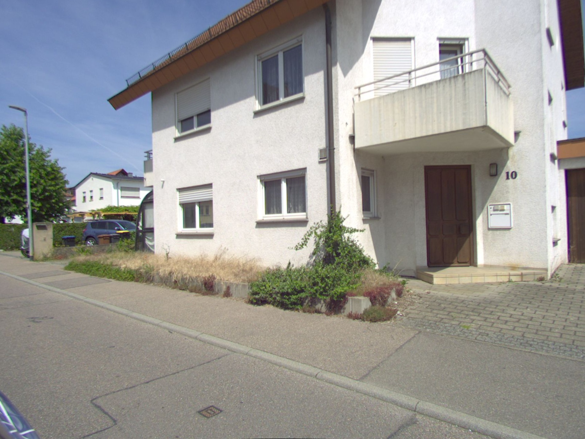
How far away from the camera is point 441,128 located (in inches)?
238

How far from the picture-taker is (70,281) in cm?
955

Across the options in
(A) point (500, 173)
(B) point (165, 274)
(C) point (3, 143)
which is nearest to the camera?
(A) point (500, 173)

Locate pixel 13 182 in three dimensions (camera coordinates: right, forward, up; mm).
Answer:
(-18473, 23846, 2357)

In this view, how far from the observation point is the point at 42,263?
15055 mm

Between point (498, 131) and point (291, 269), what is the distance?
4465 mm

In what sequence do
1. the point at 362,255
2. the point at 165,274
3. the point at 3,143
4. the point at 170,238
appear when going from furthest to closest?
the point at 3,143 > the point at 170,238 > the point at 165,274 > the point at 362,255

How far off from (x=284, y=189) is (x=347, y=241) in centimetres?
194

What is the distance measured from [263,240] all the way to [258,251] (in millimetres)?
281

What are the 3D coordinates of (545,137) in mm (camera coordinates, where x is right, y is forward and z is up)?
(4849, 7062, 1534)

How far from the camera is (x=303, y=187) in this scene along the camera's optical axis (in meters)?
7.81

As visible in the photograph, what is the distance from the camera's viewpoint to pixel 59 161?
1048 inches

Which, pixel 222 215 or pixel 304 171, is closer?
pixel 304 171

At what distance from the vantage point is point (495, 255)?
7.61m

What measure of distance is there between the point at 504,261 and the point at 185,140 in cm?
825

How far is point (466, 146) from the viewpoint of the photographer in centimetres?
764

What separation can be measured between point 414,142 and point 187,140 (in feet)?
19.8

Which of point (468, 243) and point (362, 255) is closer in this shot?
point (362, 255)

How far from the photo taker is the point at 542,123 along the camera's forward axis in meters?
7.06

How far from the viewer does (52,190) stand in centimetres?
2579

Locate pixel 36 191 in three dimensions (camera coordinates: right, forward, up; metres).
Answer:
(-17.65, 24.85, 1.85)

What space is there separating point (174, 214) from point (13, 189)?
20734mm

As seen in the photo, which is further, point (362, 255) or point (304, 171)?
point (304, 171)
